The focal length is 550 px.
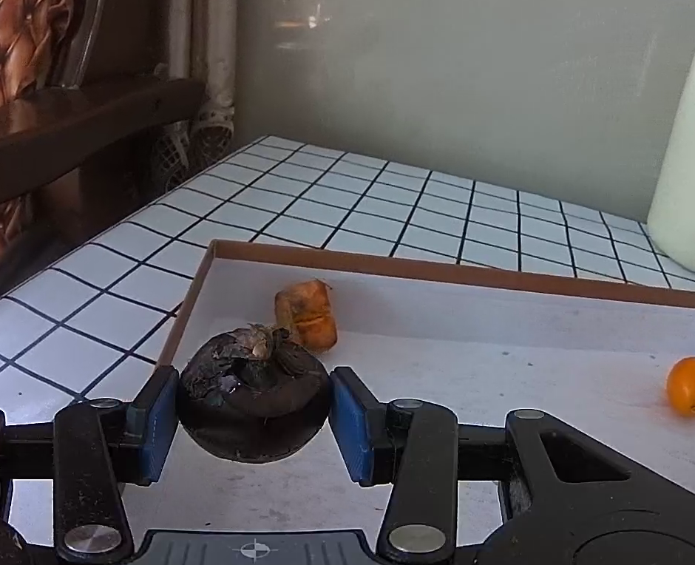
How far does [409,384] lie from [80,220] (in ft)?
1.171

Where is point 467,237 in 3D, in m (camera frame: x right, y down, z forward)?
(0.097, -0.035, 0.439)

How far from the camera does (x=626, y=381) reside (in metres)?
0.287

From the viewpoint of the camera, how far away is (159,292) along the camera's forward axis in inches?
12.16

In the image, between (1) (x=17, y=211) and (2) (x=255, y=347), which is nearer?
(2) (x=255, y=347)

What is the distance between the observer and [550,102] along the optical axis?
54.5cm

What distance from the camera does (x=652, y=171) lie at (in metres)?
0.540

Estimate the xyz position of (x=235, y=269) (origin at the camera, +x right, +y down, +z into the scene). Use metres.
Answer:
(-0.056, -0.006, 0.275)

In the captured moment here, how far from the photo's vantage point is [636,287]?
29.6cm

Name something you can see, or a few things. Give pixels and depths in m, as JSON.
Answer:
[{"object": "shrivelled orange fruit", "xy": [307, 313], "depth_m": 0.260}, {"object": "small kumquat", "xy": [690, 385], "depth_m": 0.256}, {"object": "dark mangosteen", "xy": [251, 401], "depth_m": 0.132}, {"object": "white tray", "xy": [463, 278], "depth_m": 0.286}]

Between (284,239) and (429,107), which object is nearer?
(284,239)

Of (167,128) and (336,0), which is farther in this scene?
(167,128)

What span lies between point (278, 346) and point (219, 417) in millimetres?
25

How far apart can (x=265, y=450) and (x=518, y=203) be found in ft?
1.487

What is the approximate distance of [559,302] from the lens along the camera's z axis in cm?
29.2

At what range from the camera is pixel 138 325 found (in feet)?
0.911

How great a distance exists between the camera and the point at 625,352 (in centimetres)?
30.6

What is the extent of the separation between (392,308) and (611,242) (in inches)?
11.52
